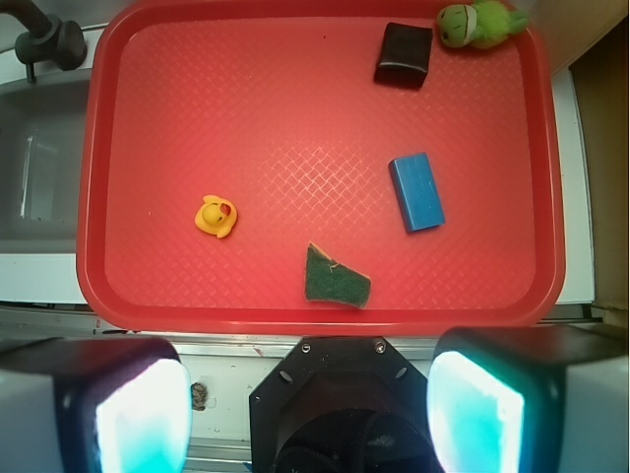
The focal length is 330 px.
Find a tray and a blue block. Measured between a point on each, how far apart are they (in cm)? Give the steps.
Tray: at (98, 148), depth: about 27.6 cm
Blue block: at (416, 192), depth: about 25.6 cm
Difference across the image: about 27.3 cm
Depth difference = 27.6 - 25.6 = 2.0 cm
Straight-line distance = sqrt(difference across the image^2 + depth difference^2) = sqrt(27.3^2 + 2.0^2) = 27.4 cm
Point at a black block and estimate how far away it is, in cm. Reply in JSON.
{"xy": [405, 53], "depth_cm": 26.0}
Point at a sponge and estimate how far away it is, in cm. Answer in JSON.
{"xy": [335, 278], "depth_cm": 24.1}
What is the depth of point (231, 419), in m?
0.266
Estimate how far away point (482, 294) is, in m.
0.263
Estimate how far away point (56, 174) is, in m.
0.289
